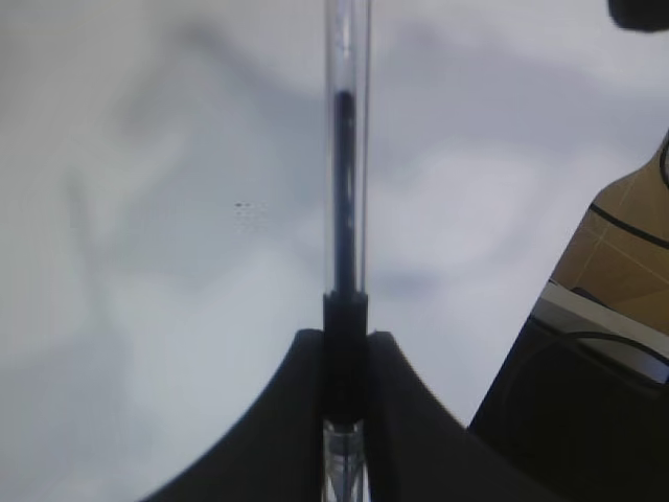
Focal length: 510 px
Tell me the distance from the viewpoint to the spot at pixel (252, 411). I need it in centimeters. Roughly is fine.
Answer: About 8cm.
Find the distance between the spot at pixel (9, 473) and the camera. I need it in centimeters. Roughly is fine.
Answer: Around 31cm.
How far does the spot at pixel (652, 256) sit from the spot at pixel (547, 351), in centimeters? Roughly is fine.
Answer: Best guess: 81cm.
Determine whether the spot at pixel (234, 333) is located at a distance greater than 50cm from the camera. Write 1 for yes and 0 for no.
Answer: 0
